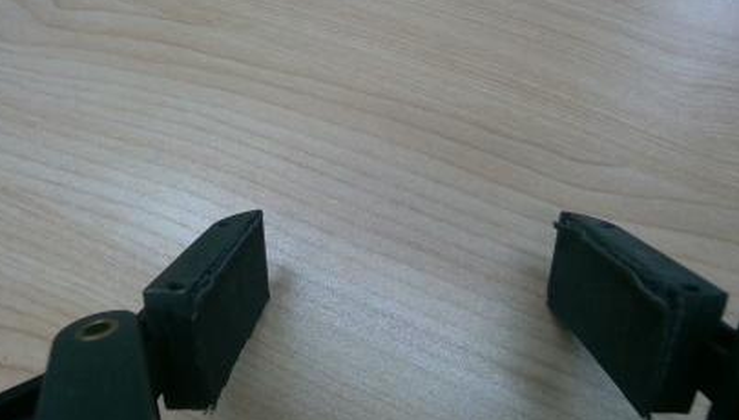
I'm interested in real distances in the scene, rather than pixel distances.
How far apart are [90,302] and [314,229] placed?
6.1 cm

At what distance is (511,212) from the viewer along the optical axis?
11.5cm

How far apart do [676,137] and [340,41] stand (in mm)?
121

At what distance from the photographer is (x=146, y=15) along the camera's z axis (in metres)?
0.160

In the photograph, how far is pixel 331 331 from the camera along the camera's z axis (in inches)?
3.94

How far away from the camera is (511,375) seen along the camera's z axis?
0.095m

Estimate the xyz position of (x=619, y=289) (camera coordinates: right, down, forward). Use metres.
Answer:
(0.043, 0.014, 0.067)

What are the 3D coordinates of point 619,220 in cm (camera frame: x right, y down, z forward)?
(7.2, 0.3, 11.3)

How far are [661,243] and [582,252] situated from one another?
0.172 feet

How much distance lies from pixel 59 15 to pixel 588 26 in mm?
211

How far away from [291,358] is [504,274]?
5.9cm

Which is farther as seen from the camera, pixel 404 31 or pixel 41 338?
pixel 404 31

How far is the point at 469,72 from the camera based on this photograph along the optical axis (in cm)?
14.2

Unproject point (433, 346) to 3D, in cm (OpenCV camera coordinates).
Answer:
(1.6, 3.4, 9.8)

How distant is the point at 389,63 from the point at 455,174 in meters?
0.052

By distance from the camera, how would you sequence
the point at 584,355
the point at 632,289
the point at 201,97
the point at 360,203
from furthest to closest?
the point at 201,97 → the point at 360,203 → the point at 584,355 → the point at 632,289

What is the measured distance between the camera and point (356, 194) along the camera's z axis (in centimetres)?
11.9

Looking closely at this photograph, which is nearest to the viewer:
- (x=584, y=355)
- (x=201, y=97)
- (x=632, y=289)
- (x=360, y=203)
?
(x=632, y=289)

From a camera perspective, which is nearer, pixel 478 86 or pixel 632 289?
pixel 632 289

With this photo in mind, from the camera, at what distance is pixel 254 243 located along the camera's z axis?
83mm

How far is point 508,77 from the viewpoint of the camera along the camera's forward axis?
0.462 feet

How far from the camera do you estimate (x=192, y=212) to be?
0.382 feet

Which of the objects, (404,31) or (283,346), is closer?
(283,346)
